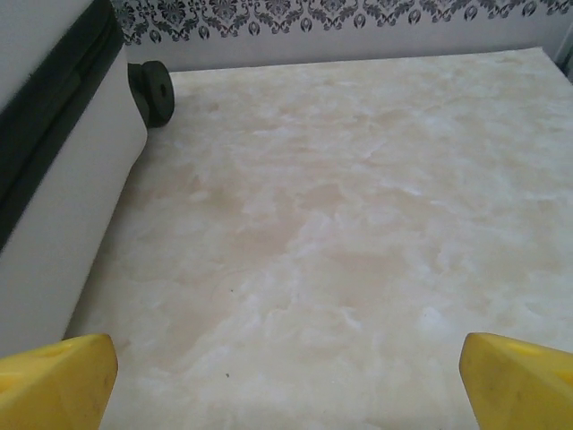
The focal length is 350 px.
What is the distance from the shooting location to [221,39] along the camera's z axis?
41.1 cm

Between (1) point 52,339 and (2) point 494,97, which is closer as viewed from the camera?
(1) point 52,339

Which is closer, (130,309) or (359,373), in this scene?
(359,373)

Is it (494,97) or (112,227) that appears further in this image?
(494,97)

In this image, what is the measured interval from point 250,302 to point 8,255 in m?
0.132

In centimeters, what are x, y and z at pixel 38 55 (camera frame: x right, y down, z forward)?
(-12.9, -8.5, 18.1)

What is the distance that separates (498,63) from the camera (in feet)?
1.265

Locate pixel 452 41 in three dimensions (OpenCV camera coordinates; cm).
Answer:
(19.1, -20.4, 40.1)

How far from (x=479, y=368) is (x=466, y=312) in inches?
5.70

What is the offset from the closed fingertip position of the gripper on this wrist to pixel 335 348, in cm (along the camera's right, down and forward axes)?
(2.8, 4.2, 11.5)

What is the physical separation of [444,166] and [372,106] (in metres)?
0.104

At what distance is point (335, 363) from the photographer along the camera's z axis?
203 mm

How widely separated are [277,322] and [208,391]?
5.6cm

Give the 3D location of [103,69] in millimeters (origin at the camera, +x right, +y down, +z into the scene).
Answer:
(-121, -99, 230)

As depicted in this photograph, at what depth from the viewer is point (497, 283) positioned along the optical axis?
224mm

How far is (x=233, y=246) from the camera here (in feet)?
0.860

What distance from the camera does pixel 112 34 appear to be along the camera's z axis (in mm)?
241

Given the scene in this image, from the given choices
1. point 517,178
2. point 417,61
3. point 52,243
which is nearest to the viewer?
point 52,243

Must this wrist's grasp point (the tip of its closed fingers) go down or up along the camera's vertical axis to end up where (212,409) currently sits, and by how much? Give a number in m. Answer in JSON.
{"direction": "down", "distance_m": 0.070}

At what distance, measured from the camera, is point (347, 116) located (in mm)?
348

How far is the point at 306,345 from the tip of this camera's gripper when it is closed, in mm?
125

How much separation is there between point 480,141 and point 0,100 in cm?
33.8

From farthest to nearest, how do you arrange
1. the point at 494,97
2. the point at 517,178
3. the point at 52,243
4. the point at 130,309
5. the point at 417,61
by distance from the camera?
the point at 417,61, the point at 494,97, the point at 517,178, the point at 130,309, the point at 52,243

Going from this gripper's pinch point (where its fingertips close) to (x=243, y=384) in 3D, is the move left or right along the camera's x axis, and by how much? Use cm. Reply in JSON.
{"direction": "left", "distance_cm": 2.5}

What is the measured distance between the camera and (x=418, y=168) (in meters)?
0.295

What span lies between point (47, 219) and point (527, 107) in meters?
0.400

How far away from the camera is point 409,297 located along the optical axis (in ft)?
0.735
